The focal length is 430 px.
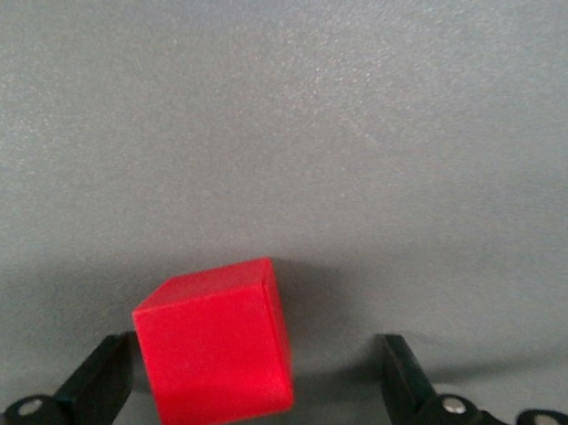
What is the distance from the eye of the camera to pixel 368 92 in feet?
0.461

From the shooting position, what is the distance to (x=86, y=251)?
14.3 cm

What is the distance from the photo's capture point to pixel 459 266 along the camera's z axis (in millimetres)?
145

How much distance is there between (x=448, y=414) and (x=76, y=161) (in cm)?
13.2

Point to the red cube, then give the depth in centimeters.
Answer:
[214,343], 10.7 centimeters

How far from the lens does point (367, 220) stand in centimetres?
14.3

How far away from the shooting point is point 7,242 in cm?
14.3

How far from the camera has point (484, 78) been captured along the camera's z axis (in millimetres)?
141

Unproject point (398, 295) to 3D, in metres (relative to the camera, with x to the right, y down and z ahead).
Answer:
(0.038, 0.028, 0.145)

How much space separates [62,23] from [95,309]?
0.317 feet

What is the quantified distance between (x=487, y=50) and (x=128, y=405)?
171 mm

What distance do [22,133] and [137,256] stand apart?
0.057 m

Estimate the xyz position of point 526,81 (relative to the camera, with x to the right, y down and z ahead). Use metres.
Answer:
(0.080, -0.044, 0.141)

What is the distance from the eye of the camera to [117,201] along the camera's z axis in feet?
0.466

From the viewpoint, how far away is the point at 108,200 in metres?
0.142
